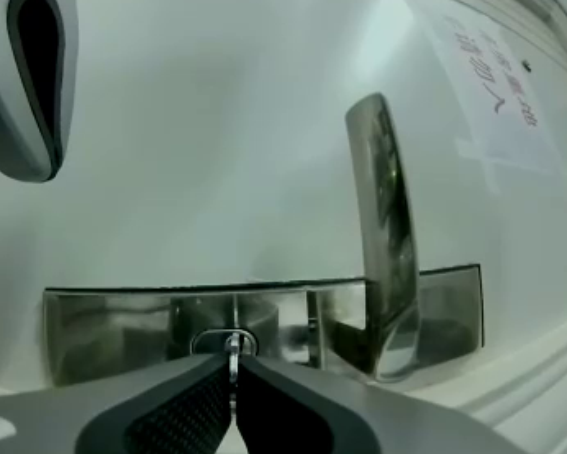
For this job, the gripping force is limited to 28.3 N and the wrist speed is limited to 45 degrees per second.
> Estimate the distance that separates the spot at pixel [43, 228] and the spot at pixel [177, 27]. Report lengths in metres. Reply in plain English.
Approximately 0.219 meters.
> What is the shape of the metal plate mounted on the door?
The metal plate is a long, narrow rectangle.
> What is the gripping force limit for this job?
28.3 N
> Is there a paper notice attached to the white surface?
Yes, a paper notice with red writing is attached to the white surface.
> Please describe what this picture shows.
The picture shows a white door with a shiny metal handle and a key in its lock, a paper notice with red characters, and dark gripper fingers at the lower edge.
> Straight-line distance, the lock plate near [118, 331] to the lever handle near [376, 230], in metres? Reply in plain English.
About 0.153 meters, straight-line.
